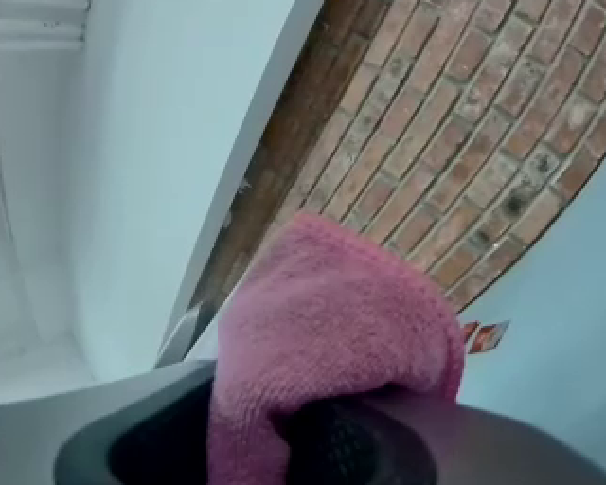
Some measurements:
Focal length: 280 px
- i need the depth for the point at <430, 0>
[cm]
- about 47 centimetres
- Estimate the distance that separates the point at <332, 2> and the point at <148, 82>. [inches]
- about 27 inches
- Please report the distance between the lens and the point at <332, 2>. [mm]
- about 569 millimetres
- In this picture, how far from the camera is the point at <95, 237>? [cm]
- about 150 centimetres
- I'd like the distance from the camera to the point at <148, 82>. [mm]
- about 831 millimetres
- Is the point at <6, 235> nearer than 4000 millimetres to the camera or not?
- yes
